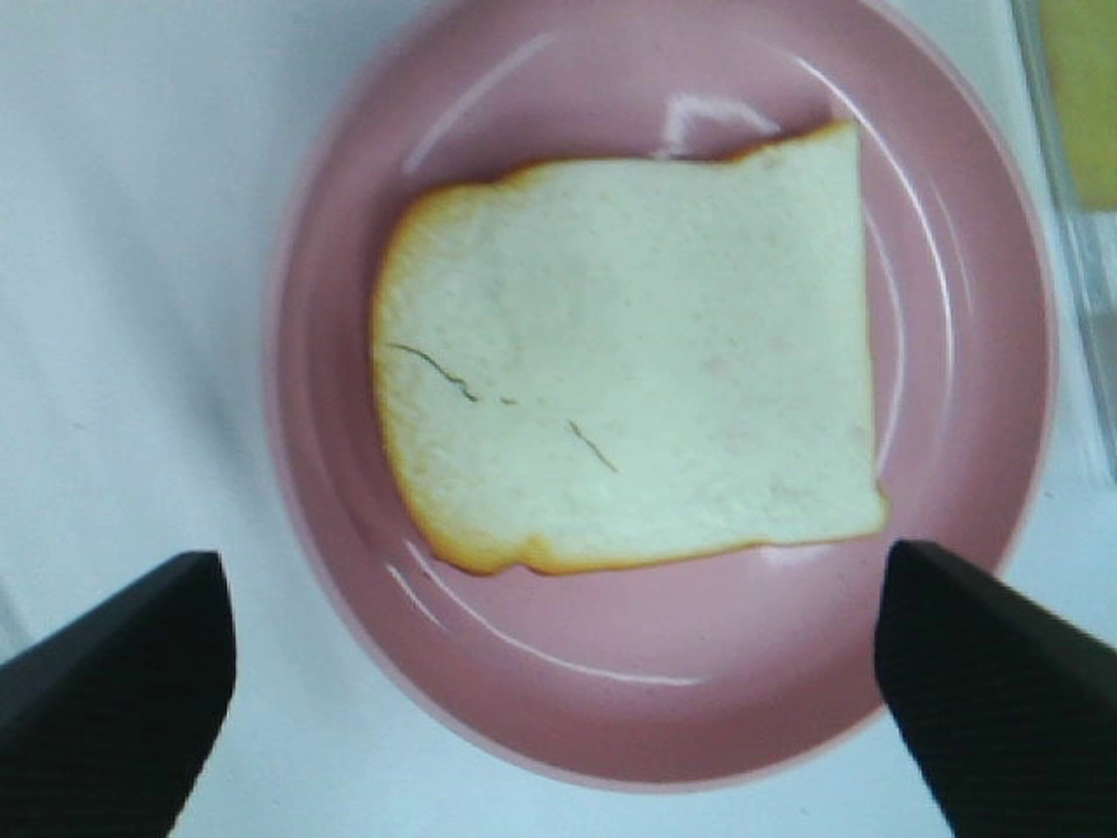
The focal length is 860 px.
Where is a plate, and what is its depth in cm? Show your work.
Position in the image: (707, 671)
Opposite edges: (269, 394), (1051, 394)
Span in pixels = 1051 − 269 = 782 px
True span ≈ 20.6 cm
Depth = focal length × true span / span in pixels = 860 × 20.6 / 782 = 22.7 cm
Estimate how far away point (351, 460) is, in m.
0.217
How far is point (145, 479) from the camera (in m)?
0.220
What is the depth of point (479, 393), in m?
0.207
